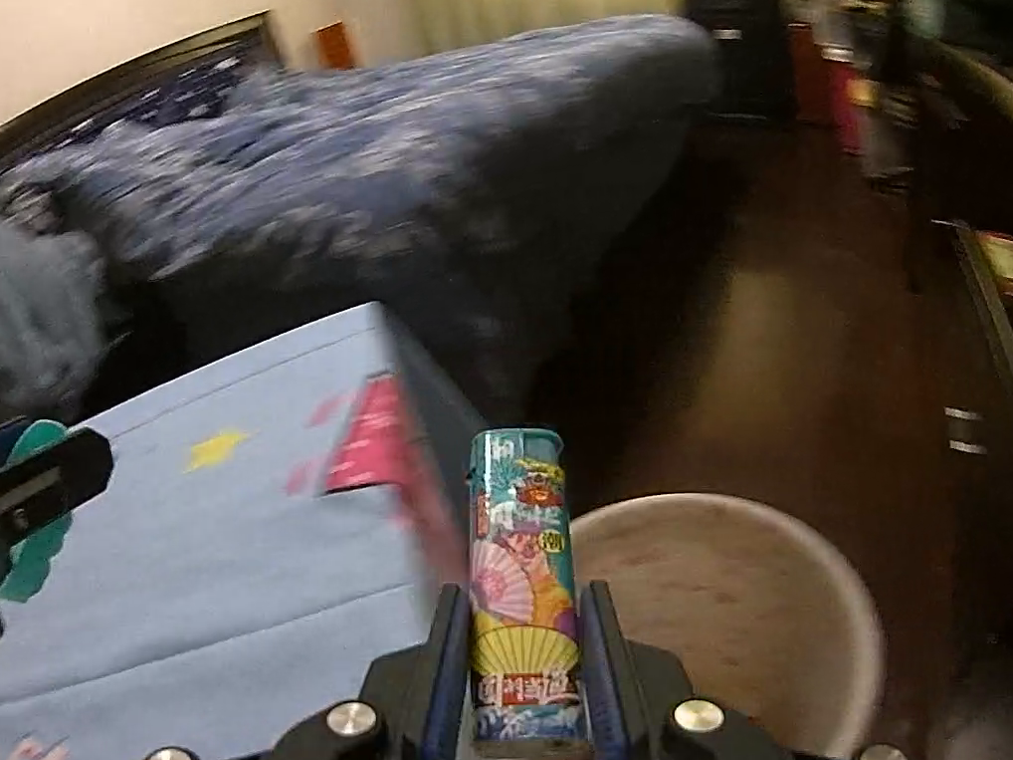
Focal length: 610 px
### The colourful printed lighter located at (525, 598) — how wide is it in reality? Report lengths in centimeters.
2.1 cm.

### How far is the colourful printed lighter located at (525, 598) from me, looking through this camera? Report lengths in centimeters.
11.8 cm.

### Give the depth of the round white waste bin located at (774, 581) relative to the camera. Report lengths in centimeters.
36.8 cm.

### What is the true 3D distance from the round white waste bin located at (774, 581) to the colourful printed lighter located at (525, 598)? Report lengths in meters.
0.302 m.

